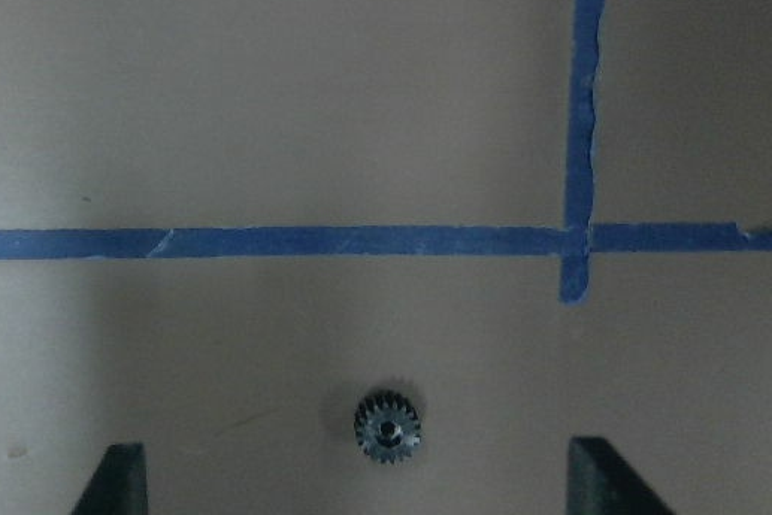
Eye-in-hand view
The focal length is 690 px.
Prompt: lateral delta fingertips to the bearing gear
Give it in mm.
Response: About 17 millimeters to the right.

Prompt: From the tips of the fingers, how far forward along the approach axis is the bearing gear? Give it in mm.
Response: Roughly 72 millimeters.

